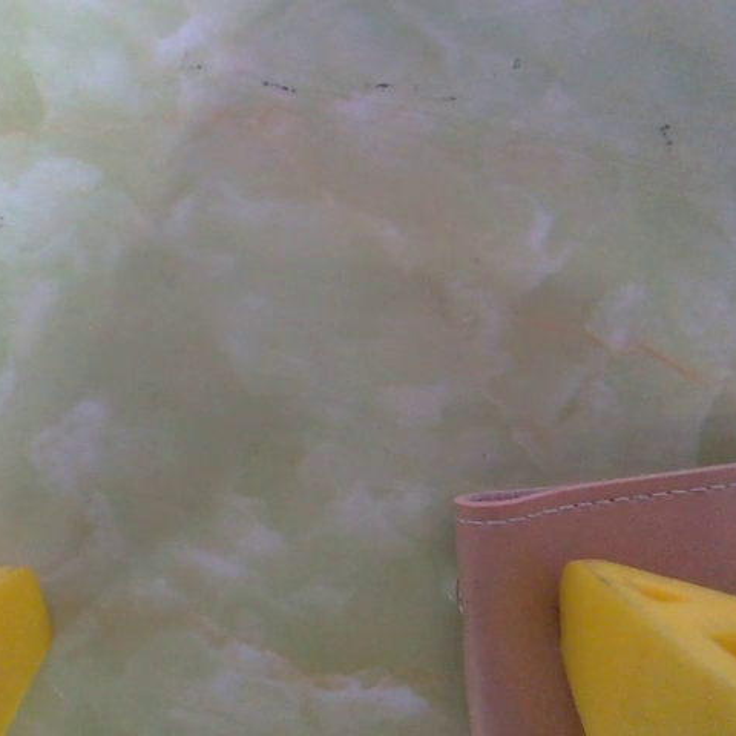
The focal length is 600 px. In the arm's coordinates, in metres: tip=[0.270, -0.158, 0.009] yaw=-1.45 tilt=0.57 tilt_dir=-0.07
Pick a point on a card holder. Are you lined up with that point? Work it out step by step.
Card holder: pixel (699, 525)
Where the gripper would land: (291, 553)
Gap right in the picture ≈ 0.063 m
Gap up in the picture ≈ 0.005 m
Picture right, in the arm's axes = (cos(yaw), sin(yaw)) = (cos(-1.45), sin(-1.45)) = (0.121, -0.993)
Picture up, in the arm's axes = (-sin(yaw), cos(yaw)) = (0.993, 0.121)
Move = gap right × picture right + gap up × picture up = 0.063 × (0.121, -0.993) + 0.005 × (0.993, 0.121) = (0.013, -0.062) m
Goal = tip + move = (0.270, -0.158) + (0.013, -0.062) = (0.283, -0.220) m
Length of the move = √(0.013² + (-0.062)²) = 0.063 m
Lined up (within 0.02 m)? 0.063 ≥ 0.02, so no
